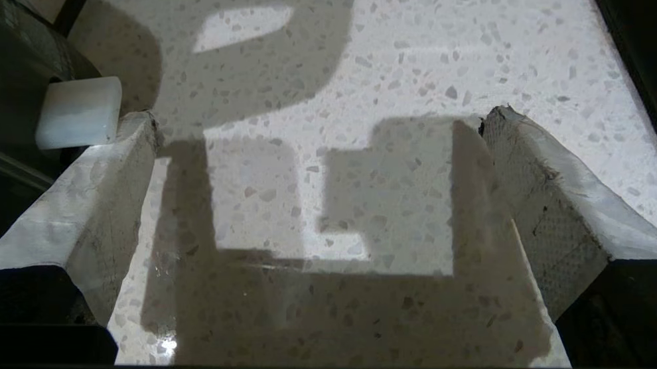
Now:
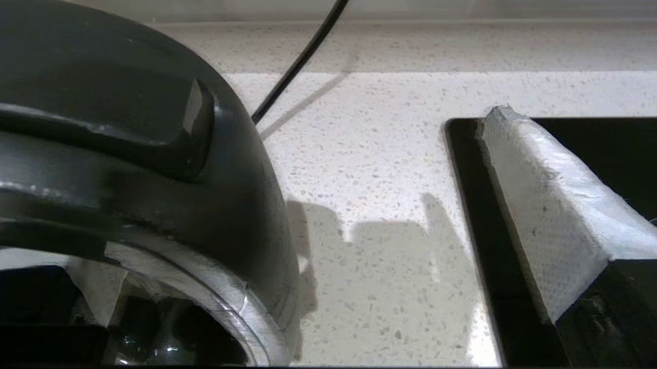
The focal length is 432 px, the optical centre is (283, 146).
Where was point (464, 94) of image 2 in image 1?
out of view
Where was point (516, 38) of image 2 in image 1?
out of view
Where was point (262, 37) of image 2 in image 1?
out of view
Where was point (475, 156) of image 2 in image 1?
out of view
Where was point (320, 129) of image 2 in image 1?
out of view
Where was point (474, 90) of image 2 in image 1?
out of view
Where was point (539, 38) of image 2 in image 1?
out of view
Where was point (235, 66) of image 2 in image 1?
out of view
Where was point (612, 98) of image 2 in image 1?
out of view
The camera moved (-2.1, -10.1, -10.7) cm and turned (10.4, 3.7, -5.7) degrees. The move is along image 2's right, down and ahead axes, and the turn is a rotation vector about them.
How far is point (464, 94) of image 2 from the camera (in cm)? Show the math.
Same point in image 1: out of view, so can't triangulate
Depth ≈ 35.2 cm
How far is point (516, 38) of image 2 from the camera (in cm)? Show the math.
Same point in image 1: out of view, so can't triangulate
Depth ≈ 35.0 cm
